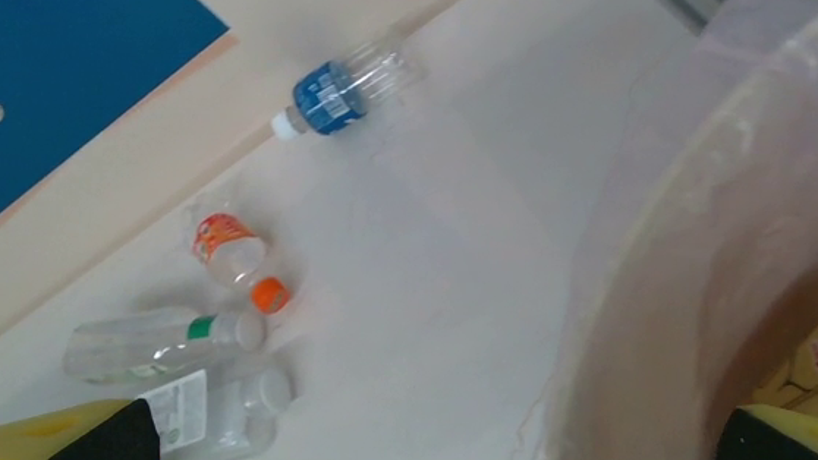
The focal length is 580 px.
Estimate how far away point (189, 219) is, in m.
0.67
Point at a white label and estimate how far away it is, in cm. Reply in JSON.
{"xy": [178, 403], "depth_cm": 49.3}
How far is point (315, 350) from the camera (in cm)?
51.1
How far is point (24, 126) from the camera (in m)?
0.56
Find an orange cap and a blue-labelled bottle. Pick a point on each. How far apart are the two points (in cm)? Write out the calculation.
Orange cap: at (270, 296), depth ≈ 51.8 cm
Blue-labelled bottle: at (348, 85), depth ≈ 56.2 cm
Gap in the image plane ≈ 21.0 cm
Depth gap = 56.2 - 51.8 = 4.4 cm
Distance = √(gap in the image plane² + depth gap²) = √(21.0² + 4.4²) = 21.5 cm
